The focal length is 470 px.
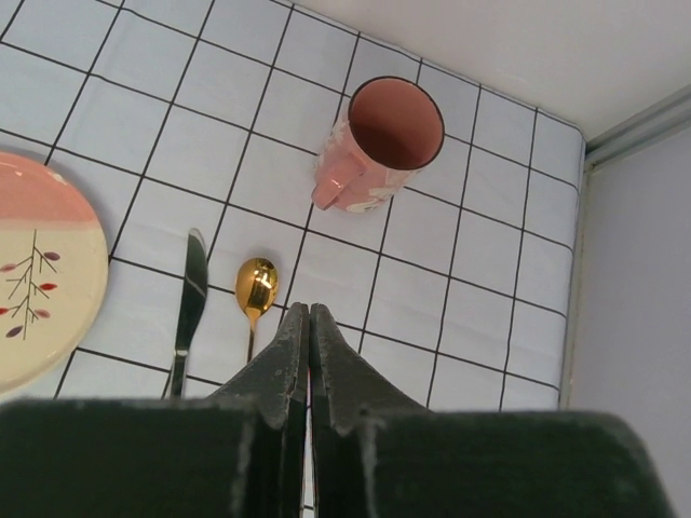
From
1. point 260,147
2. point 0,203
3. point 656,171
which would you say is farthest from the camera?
point 656,171

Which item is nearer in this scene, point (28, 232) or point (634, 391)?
point (28, 232)

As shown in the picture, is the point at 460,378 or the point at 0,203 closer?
the point at 0,203

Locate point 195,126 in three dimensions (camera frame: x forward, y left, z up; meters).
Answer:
(0.454, 0.149, 0.132)

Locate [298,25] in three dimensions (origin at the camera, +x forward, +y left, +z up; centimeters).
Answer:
(51.9, 5.3, 26.3)

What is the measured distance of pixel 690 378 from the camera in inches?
17.69

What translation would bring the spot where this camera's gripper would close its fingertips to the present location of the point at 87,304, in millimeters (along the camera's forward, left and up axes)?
(231, 207, -22)

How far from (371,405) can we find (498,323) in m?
0.471

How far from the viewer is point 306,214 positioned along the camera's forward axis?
470mm

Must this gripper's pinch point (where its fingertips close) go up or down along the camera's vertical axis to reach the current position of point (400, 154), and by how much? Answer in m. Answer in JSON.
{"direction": "up", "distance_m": 0.115}

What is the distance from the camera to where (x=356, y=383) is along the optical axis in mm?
84

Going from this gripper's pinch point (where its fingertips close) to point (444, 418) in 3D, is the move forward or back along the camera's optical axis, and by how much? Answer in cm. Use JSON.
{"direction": "back", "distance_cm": 11.6}

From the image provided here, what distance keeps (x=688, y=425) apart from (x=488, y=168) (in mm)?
317

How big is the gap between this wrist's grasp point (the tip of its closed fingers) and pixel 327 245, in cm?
32.3

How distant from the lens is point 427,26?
0.528 m

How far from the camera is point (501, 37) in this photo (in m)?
0.522

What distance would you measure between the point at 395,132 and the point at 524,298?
0.794 ft

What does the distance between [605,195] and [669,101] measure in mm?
124

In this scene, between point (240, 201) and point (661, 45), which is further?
point (661, 45)

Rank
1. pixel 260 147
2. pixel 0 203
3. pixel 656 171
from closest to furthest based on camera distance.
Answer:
pixel 0 203, pixel 260 147, pixel 656 171

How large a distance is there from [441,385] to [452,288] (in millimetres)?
102

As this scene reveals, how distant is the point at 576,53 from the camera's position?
52.3cm

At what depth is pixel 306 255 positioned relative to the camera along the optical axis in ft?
1.511

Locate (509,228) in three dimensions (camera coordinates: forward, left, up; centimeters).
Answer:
(54.8, -18.7, 3.5)

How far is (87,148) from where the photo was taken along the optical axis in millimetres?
415

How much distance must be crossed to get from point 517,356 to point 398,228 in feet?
0.619

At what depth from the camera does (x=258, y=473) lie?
3.6 cm
